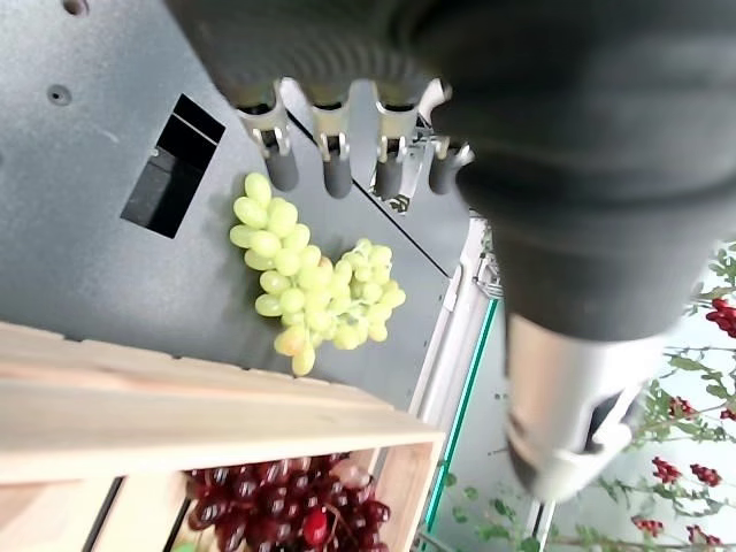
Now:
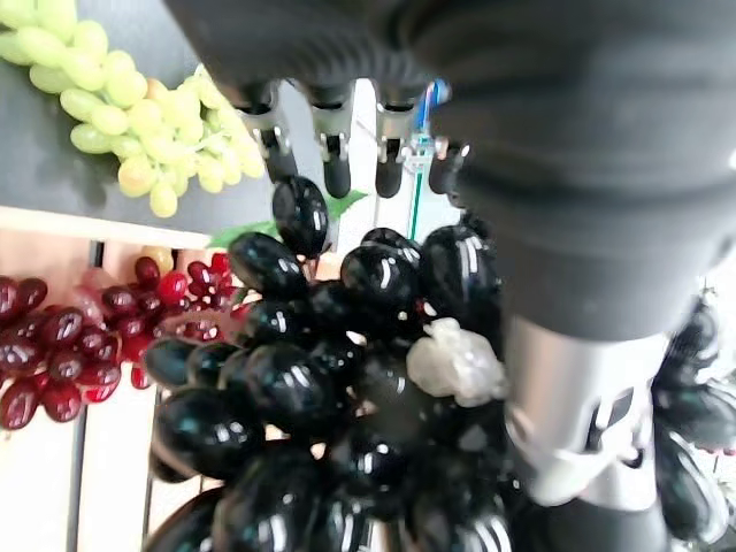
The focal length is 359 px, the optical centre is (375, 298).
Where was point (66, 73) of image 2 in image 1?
[271, 261]
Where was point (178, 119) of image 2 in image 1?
[334, 290]
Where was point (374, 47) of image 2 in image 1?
on the gripper
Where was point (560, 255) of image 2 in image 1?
on the gripper
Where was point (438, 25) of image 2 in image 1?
on the gripper
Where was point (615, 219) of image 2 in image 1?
on the gripper
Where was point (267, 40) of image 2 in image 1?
on the gripper
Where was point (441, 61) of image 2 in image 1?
on the gripper
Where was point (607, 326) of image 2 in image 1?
on the gripper
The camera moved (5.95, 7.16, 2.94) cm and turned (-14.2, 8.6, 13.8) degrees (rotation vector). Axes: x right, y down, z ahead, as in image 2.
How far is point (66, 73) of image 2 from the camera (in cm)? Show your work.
Match in image 1: (271, 261)
Lens distortion: small
Without the rotation = (271, 261) rotated by (14.2, -8.6, -13.8) degrees = (184, 199)
Shift in y = 199 - 73 = 126 px
Pixels from centre = 199 - 298 = -99 px
Depth = (focal length * move down - pixels from centre * move ahead) / shift = (359 * 7.16 - (-99) * 2.94) / 126 = (2570.44 - (-291.06)) / 126 = 2861.5 / 126 = 22.7 cm
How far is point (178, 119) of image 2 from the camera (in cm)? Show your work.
Match in image 1: (334, 290)
Lens distortion: small
Without the rotation = (334, 290) rotated by (14.2, -8.6, -13.8) degrees = (264, 215)
Shift in y = 215 - 119 = 96 px
Pixels from centre = 215 - 298 = -83 px
Depth = (focal length * move down - pixels from centre * move ahead) / shift = (359 * 7.16 - (-83) * 2.94) / 96 = (2570.44 - (-244.02)) / 96 = 2814.46 / 96 = 29.3 cm
